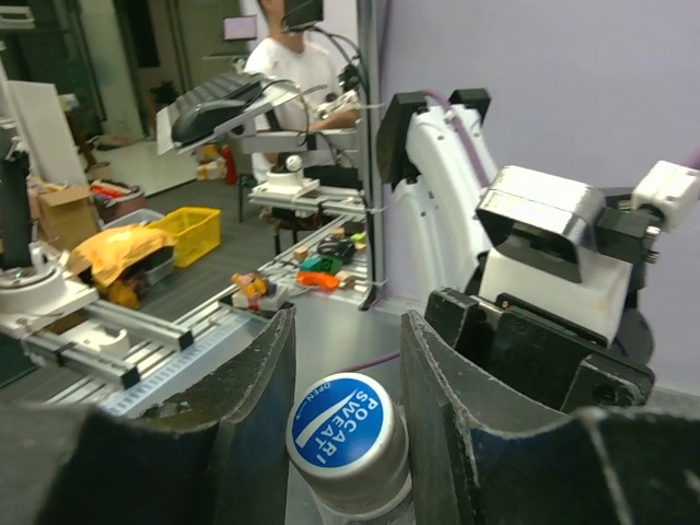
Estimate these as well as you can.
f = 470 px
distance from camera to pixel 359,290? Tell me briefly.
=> Roughly 92.1 centimeters.
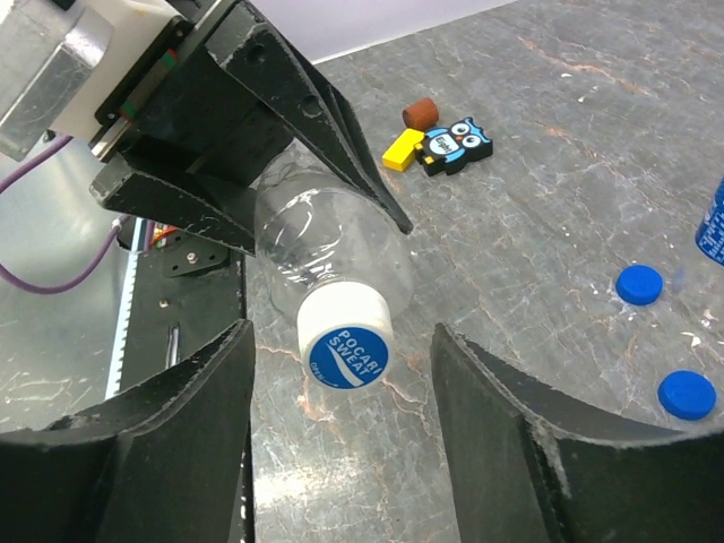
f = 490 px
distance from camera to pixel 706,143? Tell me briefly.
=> Roughly 44.8 centimeters.
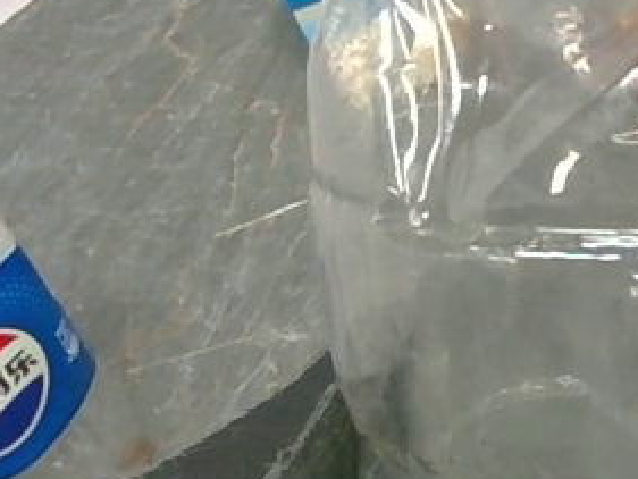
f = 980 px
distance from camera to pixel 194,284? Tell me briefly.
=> Roughly 53.6 centimeters.
